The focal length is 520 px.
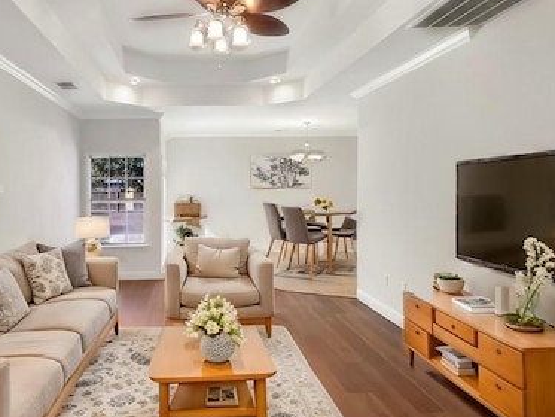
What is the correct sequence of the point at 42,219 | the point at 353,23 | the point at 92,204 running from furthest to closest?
the point at 92,204, the point at 42,219, the point at 353,23

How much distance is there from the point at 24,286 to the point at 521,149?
3685 millimetres

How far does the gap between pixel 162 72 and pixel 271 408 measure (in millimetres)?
4547

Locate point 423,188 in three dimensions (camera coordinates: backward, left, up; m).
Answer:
(-4.98, -1.28, 0.16)

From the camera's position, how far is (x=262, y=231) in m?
10.9

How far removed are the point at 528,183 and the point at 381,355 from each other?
1845mm

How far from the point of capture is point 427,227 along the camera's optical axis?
4.91m

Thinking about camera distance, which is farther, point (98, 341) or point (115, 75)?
point (115, 75)

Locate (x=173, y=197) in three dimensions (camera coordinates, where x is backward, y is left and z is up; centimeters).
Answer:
(-1067, 217, 22)

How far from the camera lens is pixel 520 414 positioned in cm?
275

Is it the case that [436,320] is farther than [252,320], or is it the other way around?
[252,320]

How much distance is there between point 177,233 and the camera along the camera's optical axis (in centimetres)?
921

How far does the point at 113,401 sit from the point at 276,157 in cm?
817

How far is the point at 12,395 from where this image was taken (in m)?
2.17

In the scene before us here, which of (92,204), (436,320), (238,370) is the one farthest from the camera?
(92,204)

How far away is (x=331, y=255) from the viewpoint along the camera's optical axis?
8981mm

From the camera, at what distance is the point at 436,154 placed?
4714 millimetres

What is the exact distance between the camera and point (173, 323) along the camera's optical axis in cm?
463

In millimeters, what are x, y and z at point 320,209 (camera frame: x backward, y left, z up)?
(-9991, -761, -42)

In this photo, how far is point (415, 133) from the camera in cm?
512

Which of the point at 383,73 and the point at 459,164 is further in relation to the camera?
the point at 383,73

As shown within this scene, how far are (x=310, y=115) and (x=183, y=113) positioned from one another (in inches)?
75.4

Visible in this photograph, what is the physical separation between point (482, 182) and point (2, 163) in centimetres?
388
